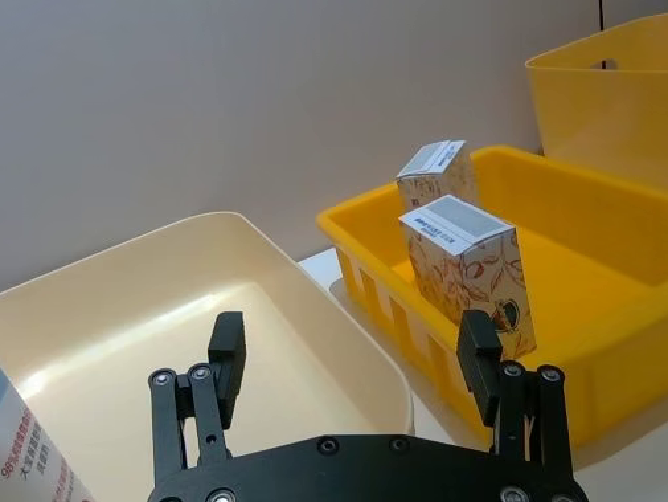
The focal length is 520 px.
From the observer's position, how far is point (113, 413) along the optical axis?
37.8cm

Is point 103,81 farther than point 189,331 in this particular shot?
No

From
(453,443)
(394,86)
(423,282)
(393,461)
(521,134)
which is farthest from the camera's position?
(521,134)

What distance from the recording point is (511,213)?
0.456 metres

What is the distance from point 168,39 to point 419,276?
27.7cm

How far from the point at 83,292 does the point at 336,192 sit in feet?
0.798

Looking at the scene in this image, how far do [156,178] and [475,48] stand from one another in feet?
1.084

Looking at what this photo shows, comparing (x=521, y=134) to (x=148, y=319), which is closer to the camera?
(x=148, y=319)

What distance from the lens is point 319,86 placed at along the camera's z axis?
465mm

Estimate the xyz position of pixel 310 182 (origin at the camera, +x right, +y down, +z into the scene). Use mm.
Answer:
(-23, -66, 495)

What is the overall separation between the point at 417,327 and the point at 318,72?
10.60 inches

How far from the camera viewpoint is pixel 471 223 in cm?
26.8

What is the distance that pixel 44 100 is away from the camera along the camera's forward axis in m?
0.393

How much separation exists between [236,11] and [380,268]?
0.252 m

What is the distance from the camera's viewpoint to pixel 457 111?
52.6cm

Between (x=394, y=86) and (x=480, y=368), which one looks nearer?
(x=480, y=368)

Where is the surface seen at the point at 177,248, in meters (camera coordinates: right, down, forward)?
(-0.138, -0.003, 0.460)

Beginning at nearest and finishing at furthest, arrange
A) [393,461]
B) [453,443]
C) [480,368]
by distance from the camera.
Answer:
[393,461] → [480,368] → [453,443]

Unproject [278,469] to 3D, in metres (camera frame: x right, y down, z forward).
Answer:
(-0.013, 0.051, 0.124)

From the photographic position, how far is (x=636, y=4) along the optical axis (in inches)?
22.06

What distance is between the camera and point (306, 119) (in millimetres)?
472

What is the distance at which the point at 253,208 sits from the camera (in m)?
0.485

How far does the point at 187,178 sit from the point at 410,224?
24.2 cm
